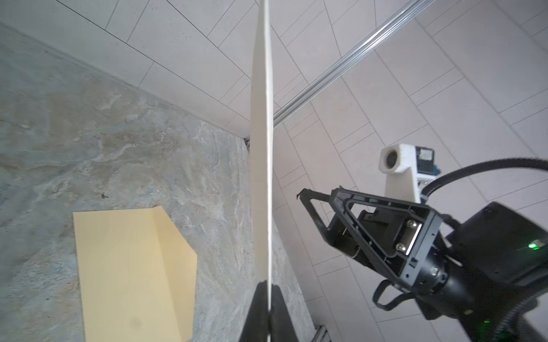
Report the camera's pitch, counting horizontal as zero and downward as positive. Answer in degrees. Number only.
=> 22
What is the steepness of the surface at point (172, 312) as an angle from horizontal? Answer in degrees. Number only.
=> 2
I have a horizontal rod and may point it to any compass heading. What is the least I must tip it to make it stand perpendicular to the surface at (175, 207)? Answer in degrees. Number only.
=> 90
